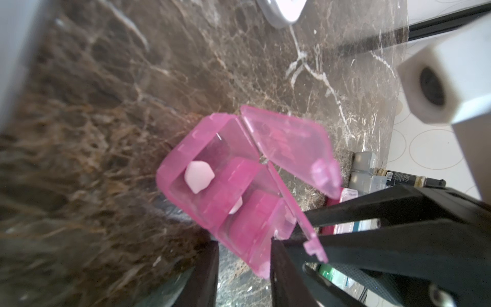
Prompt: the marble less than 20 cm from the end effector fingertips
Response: Yes

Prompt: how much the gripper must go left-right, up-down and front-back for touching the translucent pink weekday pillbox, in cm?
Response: To get to the translucent pink weekday pillbox: 1.2 cm to the right, 1.5 cm up and 0.8 cm forward.

